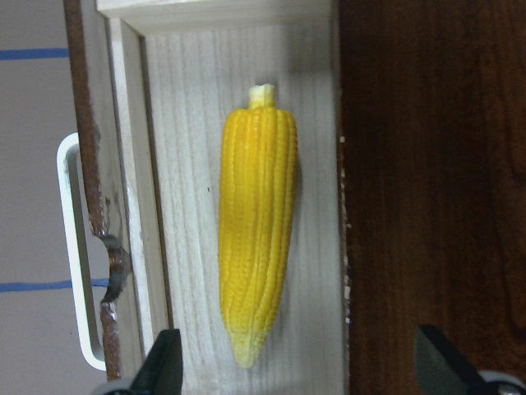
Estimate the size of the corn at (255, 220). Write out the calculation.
Physical size: about 19.3 cm
Edge pixels: (248, 368), (262, 85)
Size in the image = sqrt((262 - 248)^2 + (368 - 85)^2) = 283 px
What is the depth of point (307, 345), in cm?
28.5
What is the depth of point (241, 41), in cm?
26.4
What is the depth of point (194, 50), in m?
0.263
